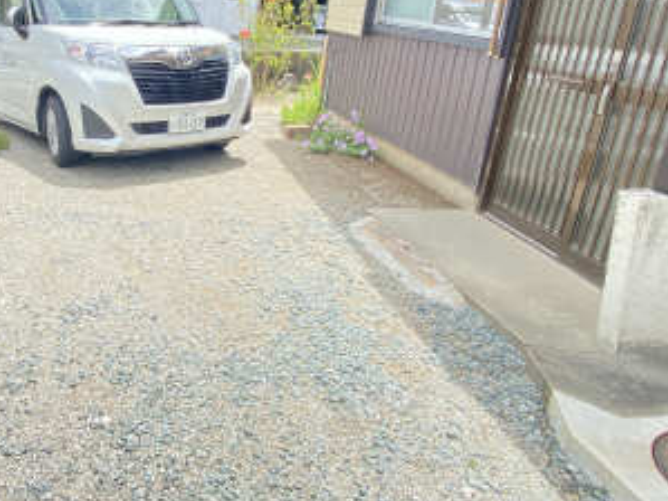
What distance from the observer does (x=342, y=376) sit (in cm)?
281

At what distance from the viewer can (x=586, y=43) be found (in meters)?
4.07

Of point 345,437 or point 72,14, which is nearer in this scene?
point 345,437

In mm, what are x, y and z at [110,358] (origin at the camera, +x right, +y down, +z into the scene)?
(-1018, 490, 2594)

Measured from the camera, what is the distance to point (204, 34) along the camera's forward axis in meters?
5.19

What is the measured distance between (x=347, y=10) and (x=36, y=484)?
20.7 feet

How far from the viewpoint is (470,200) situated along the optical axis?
5047mm

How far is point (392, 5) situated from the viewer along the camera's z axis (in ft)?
20.3

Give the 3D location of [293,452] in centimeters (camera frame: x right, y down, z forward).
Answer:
(-18, 73, 231)

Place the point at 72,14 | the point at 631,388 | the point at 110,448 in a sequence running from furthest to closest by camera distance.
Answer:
the point at 72,14 > the point at 631,388 > the point at 110,448

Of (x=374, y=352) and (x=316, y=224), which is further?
(x=316, y=224)

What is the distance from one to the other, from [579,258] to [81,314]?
2.96 meters

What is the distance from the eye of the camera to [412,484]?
7.58ft

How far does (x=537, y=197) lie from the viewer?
4485 millimetres

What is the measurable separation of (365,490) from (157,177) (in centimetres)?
358

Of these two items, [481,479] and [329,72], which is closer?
[481,479]

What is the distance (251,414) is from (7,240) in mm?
2178

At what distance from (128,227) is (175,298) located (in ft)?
3.46

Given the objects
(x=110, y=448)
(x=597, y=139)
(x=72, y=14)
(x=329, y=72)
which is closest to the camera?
(x=110, y=448)

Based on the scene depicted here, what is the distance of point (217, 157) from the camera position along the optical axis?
5840 mm

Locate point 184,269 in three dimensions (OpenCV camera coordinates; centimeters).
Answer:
(-92, 11, 352)

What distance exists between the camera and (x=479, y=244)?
4372mm

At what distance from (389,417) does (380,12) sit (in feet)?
16.0
